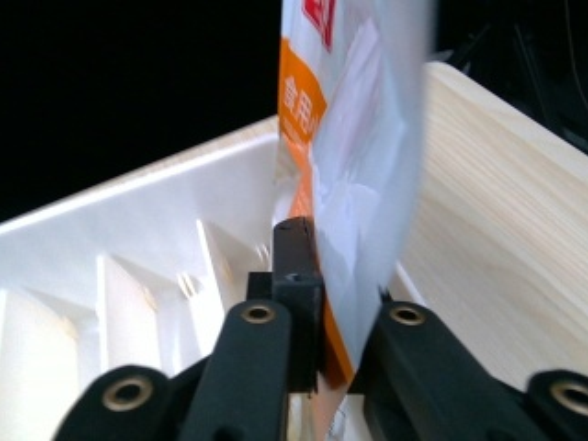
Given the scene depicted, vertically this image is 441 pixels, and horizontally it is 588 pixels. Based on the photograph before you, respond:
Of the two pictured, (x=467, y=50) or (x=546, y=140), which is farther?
(x=467, y=50)

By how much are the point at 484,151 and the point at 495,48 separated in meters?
0.991

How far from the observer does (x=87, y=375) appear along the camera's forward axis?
21.7cm

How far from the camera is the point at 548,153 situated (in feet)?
0.960

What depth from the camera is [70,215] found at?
0.180 meters

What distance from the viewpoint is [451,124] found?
0.324m

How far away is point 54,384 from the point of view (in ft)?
0.640

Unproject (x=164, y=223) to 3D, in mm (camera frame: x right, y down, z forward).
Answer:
(-67, 1, 203)

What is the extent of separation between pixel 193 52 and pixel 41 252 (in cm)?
75.5

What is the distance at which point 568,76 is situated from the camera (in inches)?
41.27

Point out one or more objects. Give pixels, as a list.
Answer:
- pouch (348, 166)

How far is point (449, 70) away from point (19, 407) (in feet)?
1.293

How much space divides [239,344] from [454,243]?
220 millimetres

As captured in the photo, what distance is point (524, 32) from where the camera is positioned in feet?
3.466

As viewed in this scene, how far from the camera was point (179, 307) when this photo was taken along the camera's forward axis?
0.783 feet

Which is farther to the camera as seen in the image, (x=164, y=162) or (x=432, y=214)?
(x=164, y=162)

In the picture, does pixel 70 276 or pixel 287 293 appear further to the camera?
pixel 70 276

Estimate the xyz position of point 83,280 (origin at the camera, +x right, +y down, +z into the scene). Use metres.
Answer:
(-0.115, 0.033, 0.211)
